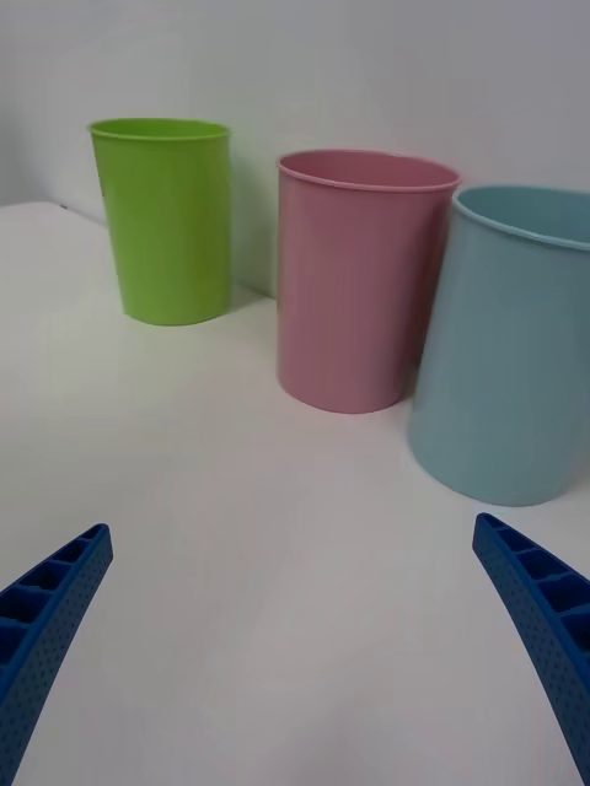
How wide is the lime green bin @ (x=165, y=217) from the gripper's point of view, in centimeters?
14.7 cm
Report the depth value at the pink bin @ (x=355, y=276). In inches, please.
16.0 in
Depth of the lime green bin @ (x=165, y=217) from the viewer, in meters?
0.544 m
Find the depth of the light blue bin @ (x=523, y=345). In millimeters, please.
312 mm
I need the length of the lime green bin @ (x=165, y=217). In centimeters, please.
27.0 cm
